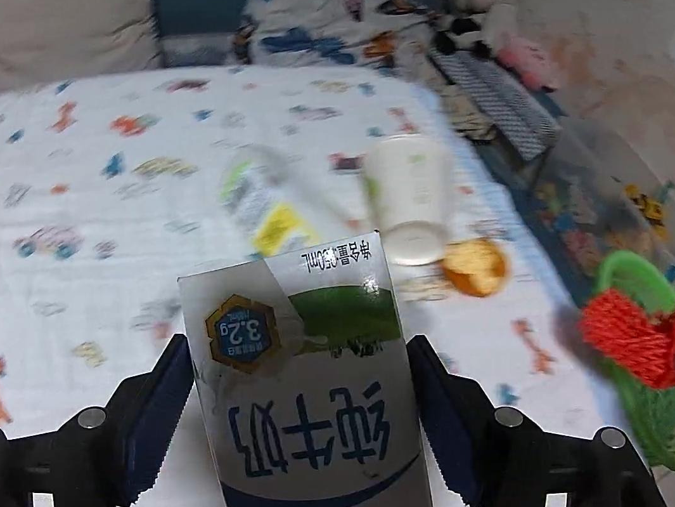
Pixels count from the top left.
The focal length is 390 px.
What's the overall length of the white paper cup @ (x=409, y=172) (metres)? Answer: 0.099 metres or so.
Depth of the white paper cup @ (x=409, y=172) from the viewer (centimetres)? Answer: 27.0 centimetres, roughly.
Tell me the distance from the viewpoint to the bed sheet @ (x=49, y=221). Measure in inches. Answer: 10.0 inches or so.
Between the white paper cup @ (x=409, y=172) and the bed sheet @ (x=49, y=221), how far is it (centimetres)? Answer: It's about 27.1 centimetres.
